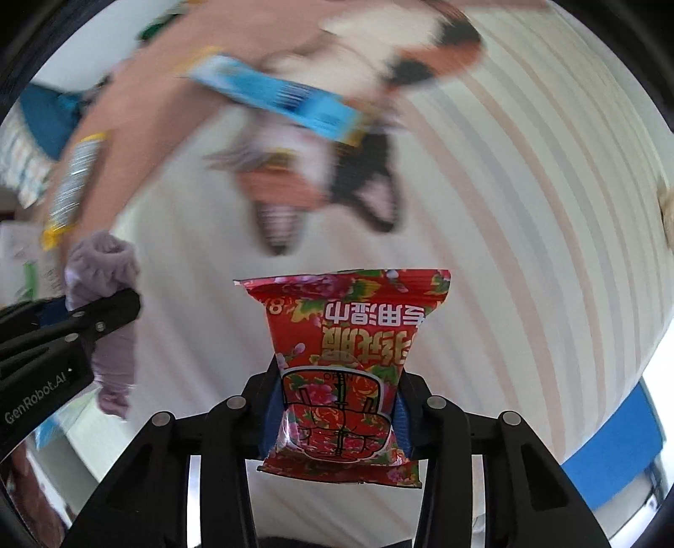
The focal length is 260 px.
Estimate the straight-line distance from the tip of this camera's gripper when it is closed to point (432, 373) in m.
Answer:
0.094

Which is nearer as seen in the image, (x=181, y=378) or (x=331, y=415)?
(x=331, y=415)

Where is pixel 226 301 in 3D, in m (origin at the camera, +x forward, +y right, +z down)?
(0.191, -0.085, 0.013)

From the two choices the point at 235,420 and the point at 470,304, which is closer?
the point at 235,420

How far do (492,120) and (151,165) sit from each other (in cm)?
31.7

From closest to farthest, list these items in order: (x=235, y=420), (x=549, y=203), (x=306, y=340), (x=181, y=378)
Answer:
(x=235, y=420) < (x=306, y=340) < (x=549, y=203) < (x=181, y=378)

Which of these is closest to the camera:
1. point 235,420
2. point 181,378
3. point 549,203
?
point 235,420

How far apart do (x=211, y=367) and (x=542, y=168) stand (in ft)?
1.100

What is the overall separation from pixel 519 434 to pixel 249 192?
21.0 cm

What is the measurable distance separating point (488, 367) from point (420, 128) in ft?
0.634

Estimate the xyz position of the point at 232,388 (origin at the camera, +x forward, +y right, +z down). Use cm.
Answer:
(19.7, -8.6, 8.8)

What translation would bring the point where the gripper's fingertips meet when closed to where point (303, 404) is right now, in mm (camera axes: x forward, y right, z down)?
(-37, -13, 9)

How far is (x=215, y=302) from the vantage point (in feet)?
0.629

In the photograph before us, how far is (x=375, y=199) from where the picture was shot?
0.173 m

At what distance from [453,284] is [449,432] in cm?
13.1

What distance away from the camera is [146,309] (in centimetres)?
20.1

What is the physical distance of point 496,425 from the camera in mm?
64

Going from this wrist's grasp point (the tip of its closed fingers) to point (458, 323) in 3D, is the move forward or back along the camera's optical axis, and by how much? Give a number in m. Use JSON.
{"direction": "forward", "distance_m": 0.045}

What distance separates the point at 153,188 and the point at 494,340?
0.328m

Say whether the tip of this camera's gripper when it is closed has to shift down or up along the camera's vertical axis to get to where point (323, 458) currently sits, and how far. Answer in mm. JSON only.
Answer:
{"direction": "down", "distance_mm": 36}

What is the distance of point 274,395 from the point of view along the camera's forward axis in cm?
8.5

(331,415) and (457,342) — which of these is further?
(457,342)

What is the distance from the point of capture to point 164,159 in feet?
0.616

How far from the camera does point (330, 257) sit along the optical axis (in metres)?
0.180

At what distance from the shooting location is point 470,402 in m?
0.177

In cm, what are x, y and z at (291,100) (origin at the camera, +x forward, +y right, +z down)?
(14.7, -3.0, -12.9)

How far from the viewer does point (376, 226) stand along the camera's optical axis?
0.174 metres
